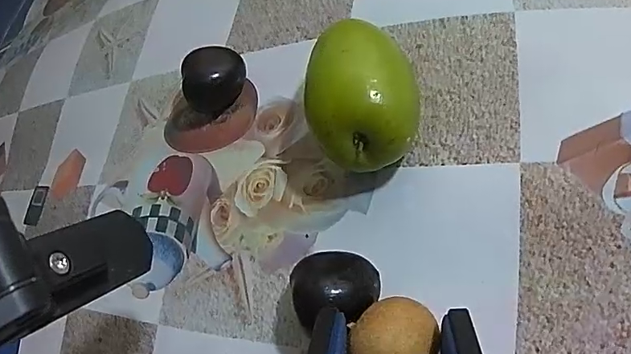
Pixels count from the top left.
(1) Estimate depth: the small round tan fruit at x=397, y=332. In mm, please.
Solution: 121 millimeters
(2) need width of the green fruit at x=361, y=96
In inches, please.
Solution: 1.4 inches
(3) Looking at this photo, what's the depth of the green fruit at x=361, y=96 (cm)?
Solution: 13.9 centimeters
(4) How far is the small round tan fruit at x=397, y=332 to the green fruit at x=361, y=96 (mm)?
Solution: 66 millimeters
